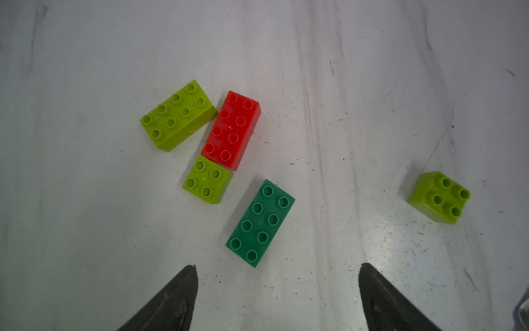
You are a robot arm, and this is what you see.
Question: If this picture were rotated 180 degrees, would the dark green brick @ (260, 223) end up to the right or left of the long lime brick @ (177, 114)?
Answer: left

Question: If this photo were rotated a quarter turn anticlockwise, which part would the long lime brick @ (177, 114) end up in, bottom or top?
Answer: bottom

